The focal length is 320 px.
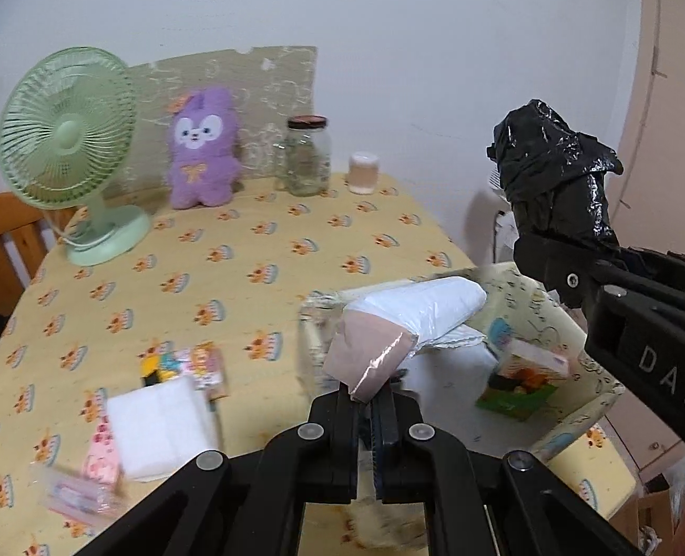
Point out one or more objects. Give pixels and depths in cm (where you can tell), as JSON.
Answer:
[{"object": "patterned fabric bin", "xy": [562, 306]}, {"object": "purple plush", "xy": [202, 148], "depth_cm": 48.6}, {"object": "yellow tablecloth", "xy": [231, 285], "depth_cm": 37.4}, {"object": "green desk fan", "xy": [68, 143]}, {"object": "small cup", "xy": [363, 172], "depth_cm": 57.5}, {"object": "glass jar", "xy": [308, 162]}]

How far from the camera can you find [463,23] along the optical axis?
0.516 m

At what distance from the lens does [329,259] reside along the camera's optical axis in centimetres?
42.3

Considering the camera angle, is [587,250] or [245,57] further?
[245,57]

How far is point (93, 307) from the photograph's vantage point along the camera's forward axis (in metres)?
0.326

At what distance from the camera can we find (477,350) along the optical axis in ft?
0.962

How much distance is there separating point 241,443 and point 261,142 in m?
0.560

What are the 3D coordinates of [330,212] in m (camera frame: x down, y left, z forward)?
(-0.109, 0.020, 0.530)

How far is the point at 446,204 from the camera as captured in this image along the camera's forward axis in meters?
0.811

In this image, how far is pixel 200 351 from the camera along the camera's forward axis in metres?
0.262

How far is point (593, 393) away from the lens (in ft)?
0.580

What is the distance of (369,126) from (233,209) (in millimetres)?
337

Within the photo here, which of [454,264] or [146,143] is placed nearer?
[454,264]

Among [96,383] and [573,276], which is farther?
[96,383]

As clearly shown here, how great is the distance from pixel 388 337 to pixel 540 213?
79mm

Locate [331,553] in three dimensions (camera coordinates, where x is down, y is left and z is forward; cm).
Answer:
(18.4, 1.1, 15.8)

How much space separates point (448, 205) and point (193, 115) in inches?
25.47

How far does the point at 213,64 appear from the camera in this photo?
476 mm
